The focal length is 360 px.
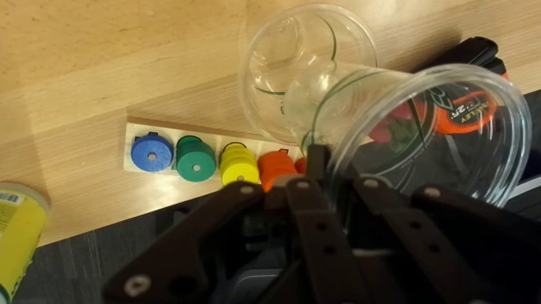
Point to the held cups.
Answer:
(408, 130)

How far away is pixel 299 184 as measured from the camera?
0.13 meters

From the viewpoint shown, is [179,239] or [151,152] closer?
[179,239]

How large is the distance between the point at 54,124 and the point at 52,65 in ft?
0.18

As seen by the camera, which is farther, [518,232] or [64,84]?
[64,84]

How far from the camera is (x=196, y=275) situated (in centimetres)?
8.5

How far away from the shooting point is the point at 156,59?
1.030 ft

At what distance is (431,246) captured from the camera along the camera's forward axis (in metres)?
0.09

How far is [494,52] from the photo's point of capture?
0.32 m

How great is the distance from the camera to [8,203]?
12.79 inches

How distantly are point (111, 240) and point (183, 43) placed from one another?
3.658ft

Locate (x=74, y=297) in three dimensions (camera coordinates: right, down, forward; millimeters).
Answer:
(-735, 546, 1332)

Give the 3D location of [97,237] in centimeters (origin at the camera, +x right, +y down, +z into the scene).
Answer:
(-59.0, 29.4, 121.6)

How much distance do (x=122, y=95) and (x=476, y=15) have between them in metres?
0.34

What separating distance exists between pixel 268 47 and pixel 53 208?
27.3 centimetres

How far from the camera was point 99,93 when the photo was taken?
12.59 inches

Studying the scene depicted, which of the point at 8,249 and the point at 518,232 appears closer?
the point at 518,232

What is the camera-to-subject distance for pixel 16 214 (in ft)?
1.05
